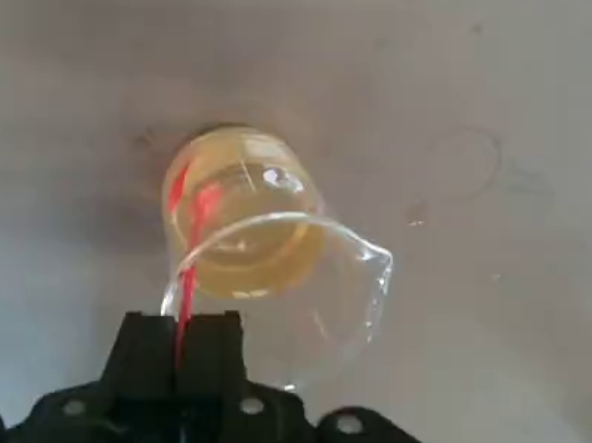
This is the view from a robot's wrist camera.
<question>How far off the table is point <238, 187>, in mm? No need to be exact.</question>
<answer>about 58 millimetres</answer>
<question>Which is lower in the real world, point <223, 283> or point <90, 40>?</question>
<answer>point <90, 40></answer>
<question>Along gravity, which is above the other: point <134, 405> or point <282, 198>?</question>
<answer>point <134, 405></answer>
